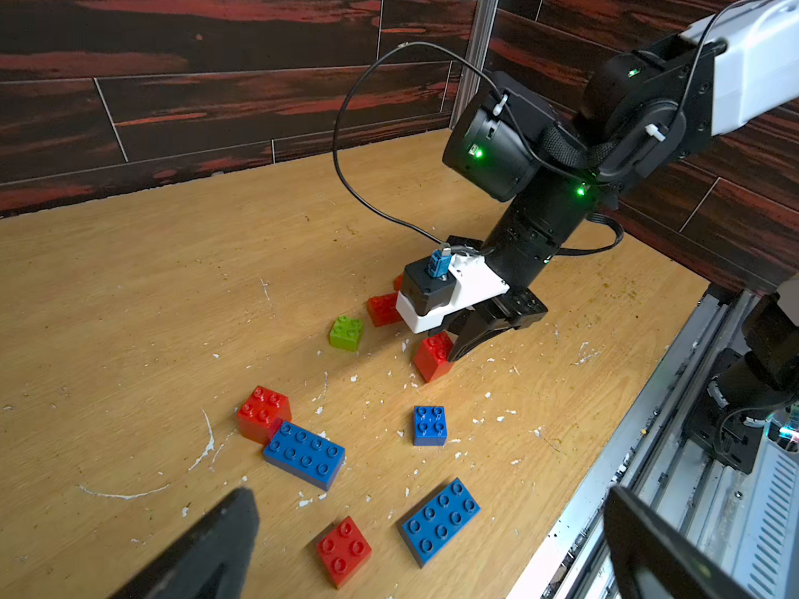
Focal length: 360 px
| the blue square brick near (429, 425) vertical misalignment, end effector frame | 6.8 in down |
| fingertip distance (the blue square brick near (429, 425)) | 10.4 in |
